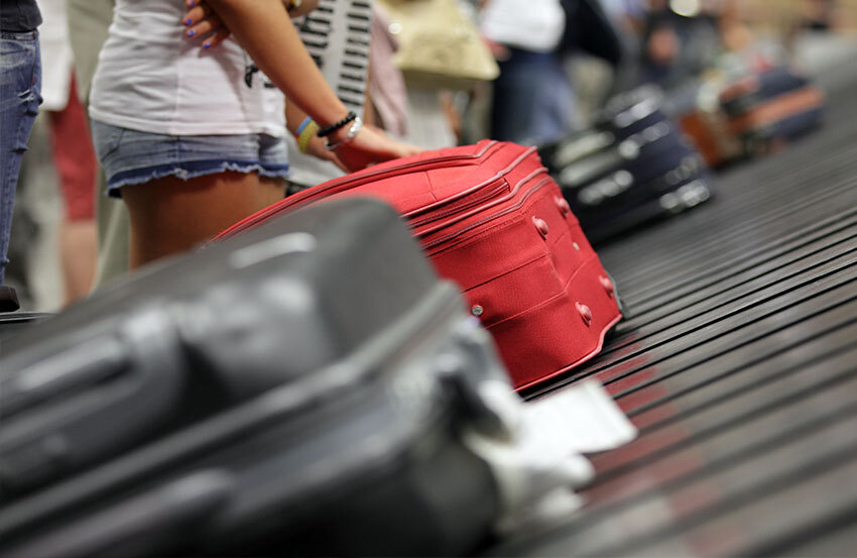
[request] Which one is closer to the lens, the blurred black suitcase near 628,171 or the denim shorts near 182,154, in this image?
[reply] denim shorts
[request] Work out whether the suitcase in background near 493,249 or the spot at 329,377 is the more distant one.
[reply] suitcase in background near 493,249
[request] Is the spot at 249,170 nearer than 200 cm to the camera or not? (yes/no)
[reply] No.
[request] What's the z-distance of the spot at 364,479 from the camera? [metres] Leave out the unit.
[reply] 1.686
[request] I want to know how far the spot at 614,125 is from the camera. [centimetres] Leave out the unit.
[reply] 403.8
